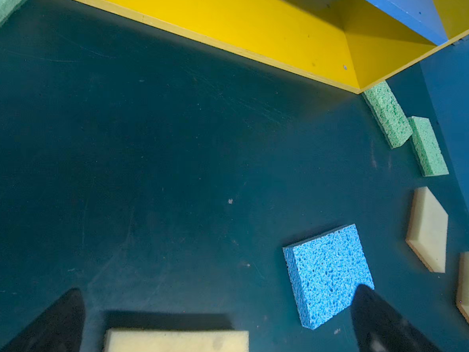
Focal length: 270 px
Q1. Is a rightward sweep from the image centre the one that risks meeting the central blue sponge?
A1. Yes

Q2. In the camera's view, shifting the gripper which way, right or left, would narrow the sideways gap to the central blue sponge?
A2. Right

